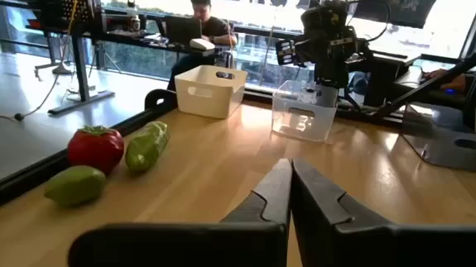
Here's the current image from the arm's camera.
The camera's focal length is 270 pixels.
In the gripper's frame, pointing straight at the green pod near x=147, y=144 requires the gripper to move down.
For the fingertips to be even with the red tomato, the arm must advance 0.227 meters.
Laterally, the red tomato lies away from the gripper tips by 0.239 meters to the left.
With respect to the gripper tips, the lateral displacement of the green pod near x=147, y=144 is 0.189 meters to the left.
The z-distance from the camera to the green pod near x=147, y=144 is 0.397 meters.
